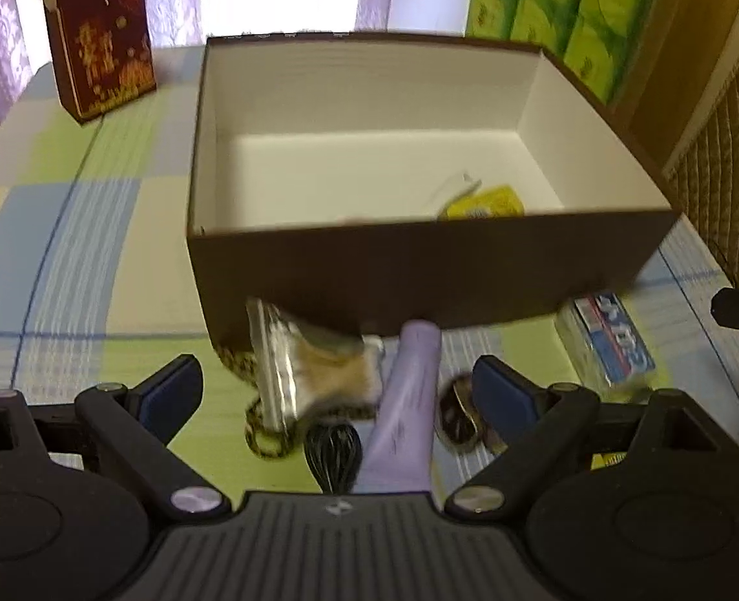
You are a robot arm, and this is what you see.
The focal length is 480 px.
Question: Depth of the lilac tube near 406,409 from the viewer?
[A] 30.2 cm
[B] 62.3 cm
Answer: A

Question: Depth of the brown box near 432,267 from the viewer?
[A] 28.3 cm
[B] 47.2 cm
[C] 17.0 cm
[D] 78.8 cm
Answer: A

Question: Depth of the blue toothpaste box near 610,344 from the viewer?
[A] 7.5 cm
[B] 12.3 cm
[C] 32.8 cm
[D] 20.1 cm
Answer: C

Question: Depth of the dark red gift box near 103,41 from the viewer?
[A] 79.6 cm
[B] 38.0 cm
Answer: B

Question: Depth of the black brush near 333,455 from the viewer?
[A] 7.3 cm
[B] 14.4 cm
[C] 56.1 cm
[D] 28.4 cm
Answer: D

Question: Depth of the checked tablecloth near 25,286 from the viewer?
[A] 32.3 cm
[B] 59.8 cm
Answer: A

